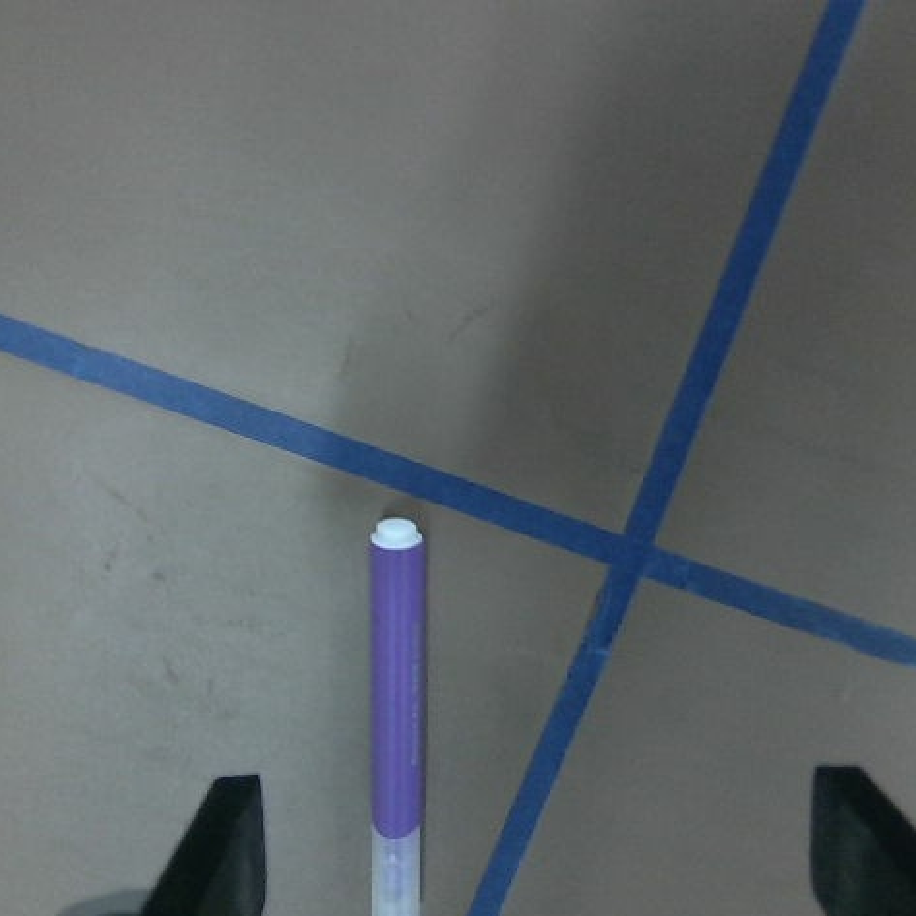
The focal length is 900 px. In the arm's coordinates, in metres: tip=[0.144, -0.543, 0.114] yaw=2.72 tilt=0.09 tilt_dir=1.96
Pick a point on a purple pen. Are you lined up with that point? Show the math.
Purple pen: at (399, 556)
Spot straight below the gripper: (479, 588)
Error right in the image: about -0.024 m
Error up in the image: about 0.015 m
Image right, in the arm's axes = (cos(yaw), sin(yaw)) = (cos(2.72), sin(2.72)) = (-0.912, 0.409)
Image up, in the arm's axes = (-sin(yaw), cos(yaw)) = (-0.409, -0.912)
Move = error right * image right + error up * image up = -0.024 * (-0.912, 0.409) + 0.015 * (-0.409, -0.912) = (0.016, -0.023) m
New position = tip + move = (0.144, -0.543) + (0.016, -0.023) = (0.160, -0.566) m
Distance to move = sqrt(0.016^2 + (-0.023)^2) = 0.028 m
Lined up (within 0.02 m)? 0.028 >= 0.02, so no
